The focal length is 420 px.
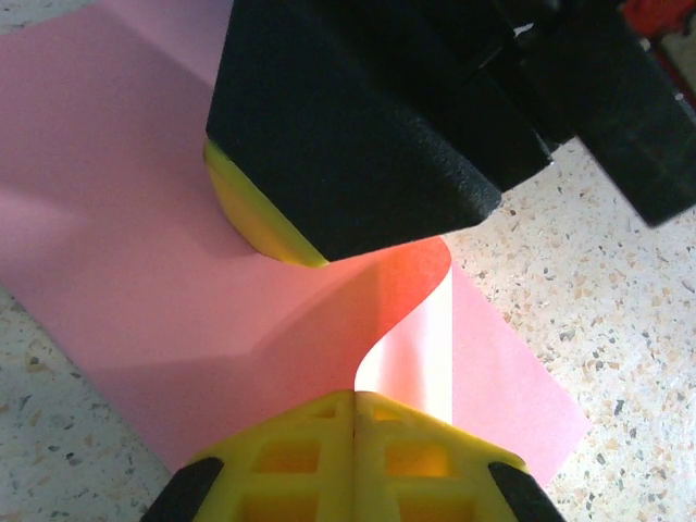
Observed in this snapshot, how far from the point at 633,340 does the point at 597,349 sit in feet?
0.050

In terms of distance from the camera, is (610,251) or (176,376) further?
(610,251)

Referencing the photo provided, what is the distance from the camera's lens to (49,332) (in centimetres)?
10.6

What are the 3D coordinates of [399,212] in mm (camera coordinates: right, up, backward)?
(9, 9, -77)

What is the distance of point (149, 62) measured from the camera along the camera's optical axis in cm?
12.6

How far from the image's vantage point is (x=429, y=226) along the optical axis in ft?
0.250

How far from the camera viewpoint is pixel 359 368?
0.118 meters

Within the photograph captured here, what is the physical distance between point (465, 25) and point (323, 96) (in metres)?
0.025

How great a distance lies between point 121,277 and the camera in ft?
0.369

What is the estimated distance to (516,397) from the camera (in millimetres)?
130

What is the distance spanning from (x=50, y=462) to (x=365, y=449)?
0.084 metres

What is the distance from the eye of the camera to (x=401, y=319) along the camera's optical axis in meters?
0.125

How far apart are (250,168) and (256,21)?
26mm

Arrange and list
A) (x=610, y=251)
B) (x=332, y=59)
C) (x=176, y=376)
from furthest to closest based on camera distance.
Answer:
(x=610, y=251), (x=176, y=376), (x=332, y=59)

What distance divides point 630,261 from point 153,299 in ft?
0.517

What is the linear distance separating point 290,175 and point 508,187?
4.0 cm

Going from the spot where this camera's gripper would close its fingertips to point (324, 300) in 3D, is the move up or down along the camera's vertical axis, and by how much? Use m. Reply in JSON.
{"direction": "up", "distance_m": 0.023}

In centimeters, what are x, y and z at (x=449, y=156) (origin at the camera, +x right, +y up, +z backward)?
(1.7, 1.8, -7.1)

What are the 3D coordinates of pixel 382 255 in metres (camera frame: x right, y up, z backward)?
(0.010, 0.002, -0.130)

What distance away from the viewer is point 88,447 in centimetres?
10.3

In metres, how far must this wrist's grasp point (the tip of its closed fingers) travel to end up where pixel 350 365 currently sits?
0.028

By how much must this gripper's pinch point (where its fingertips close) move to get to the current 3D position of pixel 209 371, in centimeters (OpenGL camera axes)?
(-3.8, 0.5, -2.0)

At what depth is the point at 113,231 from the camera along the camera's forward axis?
0.375ft

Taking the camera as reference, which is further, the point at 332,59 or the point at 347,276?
the point at 347,276

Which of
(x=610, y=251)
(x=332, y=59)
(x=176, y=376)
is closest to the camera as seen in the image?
(x=332, y=59)

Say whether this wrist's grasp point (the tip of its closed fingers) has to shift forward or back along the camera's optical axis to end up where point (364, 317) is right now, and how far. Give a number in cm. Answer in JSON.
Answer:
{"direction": "forward", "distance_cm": 3.1}
